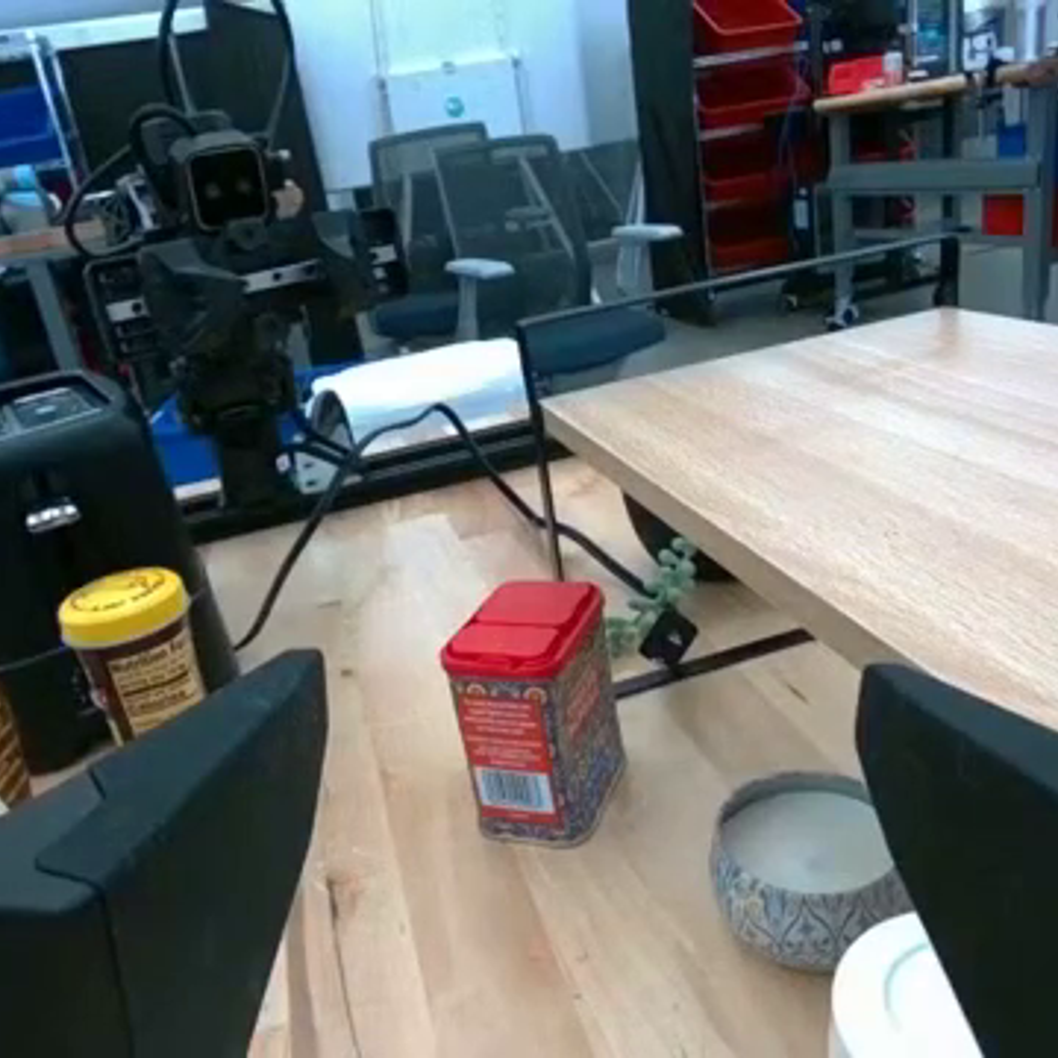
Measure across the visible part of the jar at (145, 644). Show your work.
Real span ≈ 4.2 cm
Opposite edges: (87, 674), (187, 624)
Span in the image = sqrt((187 - 87)^2 + (674 - 624)^2) = 112 px
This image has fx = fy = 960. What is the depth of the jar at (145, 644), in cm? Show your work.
Distance = focal length * real span / span in the image = 960 * 4.2 / 112 = 36.0 cm
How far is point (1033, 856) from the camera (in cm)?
7.7
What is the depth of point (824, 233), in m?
4.352
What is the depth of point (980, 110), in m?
3.367
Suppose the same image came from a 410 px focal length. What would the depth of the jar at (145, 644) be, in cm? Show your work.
Distance = focal length * real span / span in the image = 410 * 4.2 / 112 = 15.4 cm
